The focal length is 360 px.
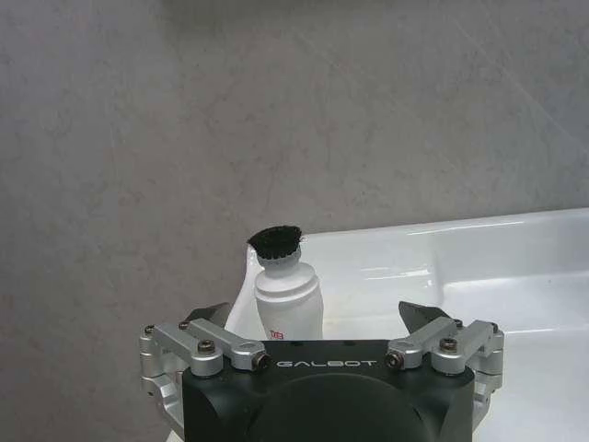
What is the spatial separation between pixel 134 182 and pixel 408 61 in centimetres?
33.9

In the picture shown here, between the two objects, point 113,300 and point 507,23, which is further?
point 113,300

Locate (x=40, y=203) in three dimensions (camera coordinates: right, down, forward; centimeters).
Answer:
(-32.4, -2.8, 45.7)

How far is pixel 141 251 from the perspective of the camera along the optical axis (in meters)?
0.47

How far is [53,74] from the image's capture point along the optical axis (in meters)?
0.41

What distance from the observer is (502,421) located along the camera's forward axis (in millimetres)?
311

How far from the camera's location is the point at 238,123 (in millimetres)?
406

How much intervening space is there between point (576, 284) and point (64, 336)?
2.144 ft

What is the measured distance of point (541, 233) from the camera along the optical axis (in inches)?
15.40

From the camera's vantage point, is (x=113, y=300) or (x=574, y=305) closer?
(x=574, y=305)

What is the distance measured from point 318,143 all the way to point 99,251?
317 millimetres

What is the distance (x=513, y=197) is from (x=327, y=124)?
0.742 ft

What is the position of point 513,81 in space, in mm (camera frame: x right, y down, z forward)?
(224, -149, 370)

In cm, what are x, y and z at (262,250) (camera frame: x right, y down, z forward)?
(-1.8, 1.4, 20.3)

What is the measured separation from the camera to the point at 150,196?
1.449 feet

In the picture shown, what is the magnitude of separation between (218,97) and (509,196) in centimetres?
34.5

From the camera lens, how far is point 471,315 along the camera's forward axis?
1.176 feet

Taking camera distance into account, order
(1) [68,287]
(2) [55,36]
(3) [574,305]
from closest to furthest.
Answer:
(3) [574,305] < (2) [55,36] < (1) [68,287]

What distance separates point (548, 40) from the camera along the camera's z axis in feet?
1.17

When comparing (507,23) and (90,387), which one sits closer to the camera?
(507,23)

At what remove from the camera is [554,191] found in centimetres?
40.2

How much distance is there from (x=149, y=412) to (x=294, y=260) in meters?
0.49

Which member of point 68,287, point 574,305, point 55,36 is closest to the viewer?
point 574,305
